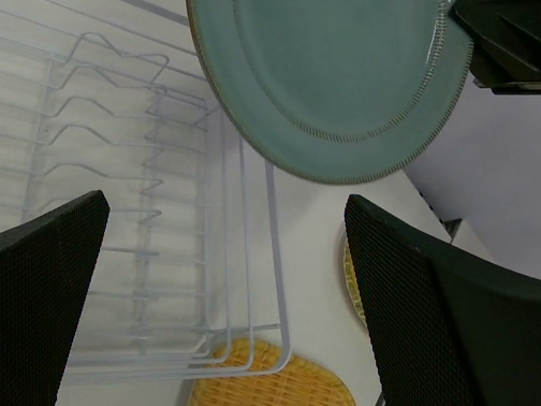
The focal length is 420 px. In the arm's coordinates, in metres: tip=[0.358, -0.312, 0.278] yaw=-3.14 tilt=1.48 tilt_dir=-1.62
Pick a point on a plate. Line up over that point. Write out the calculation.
Plate: pixel (327, 30)
Where the gripper would land: (61, 322)
Offset right in the image: about 0.071 m
Offset up in the image: about 0.138 m
Image right, in the arm's axes = (cos(yaw), sin(yaw)) = (cos(-3.14), sin(-3.14)) = (-1.000, -0.002)
Image up, in the arm's axes = (-sin(yaw), cos(yaw)) = (0.002, -1.000)
Move = offset right * image right + offset up * image up = 0.071 * (-1.000, -0.002) + 0.138 * (0.002, -1.000) = (-0.071, -0.138) m
Goal = tip + move = (0.358, -0.312) + (-0.071, -0.138) = (0.287, -0.450) m
Distance to move = sqrt((-0.071)^2 + (-0.138)^2) = 0.155 m
Lined up before moving (within 0.02 m)? 0.155 >= 0.02, so no
